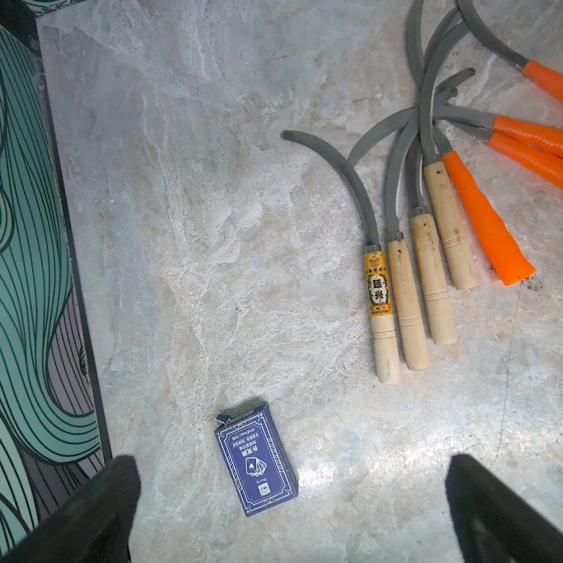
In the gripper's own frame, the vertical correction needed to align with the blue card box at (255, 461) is 21.6cm down.
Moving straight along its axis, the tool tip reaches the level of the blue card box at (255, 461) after 15.8cm.
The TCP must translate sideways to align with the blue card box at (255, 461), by 3.7cm to the left.
